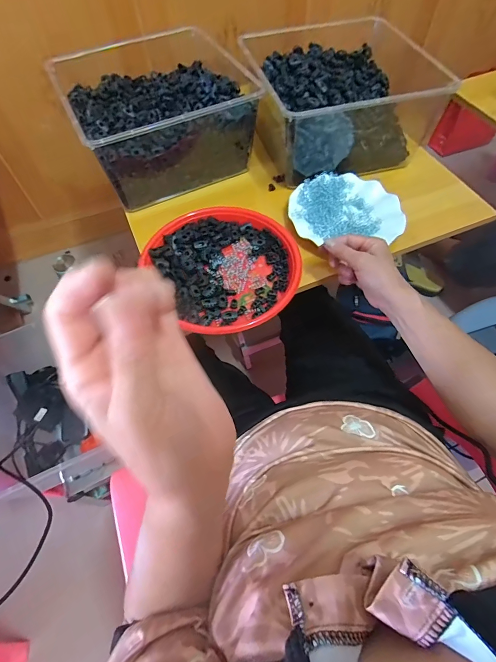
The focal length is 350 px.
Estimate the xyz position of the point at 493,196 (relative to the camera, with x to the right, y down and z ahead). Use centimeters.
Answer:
(94.0, -51.5, 132.9)

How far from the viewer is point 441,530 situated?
25.1cm

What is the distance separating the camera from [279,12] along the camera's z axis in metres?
0.908

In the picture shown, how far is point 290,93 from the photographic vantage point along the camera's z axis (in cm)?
60.5

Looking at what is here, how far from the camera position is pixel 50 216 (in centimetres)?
116.5

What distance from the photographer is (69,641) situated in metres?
0.763

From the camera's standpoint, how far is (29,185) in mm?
1054

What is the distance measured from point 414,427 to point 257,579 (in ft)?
0.864

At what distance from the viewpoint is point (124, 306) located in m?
0.147

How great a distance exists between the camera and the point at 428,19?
109.6 cm

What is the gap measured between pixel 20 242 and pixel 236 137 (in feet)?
3.095

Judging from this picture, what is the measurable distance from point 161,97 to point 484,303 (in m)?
0.822

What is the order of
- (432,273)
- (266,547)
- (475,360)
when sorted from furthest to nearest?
(432,273) → (475,360) → (266,547)

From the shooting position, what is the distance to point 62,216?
1.182 m

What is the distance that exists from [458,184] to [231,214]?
440 mm

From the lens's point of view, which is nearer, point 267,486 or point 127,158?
point 267,486

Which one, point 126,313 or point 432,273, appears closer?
point 126,313

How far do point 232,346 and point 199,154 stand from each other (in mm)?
578

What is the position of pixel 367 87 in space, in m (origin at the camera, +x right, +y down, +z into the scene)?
(0.230, -0.468, 0.666)

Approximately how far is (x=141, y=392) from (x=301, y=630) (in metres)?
0.169

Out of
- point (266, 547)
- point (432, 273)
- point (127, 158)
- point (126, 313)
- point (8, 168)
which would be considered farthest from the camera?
point (432, 273)

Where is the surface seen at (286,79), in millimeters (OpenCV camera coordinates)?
(67, -442, 609)
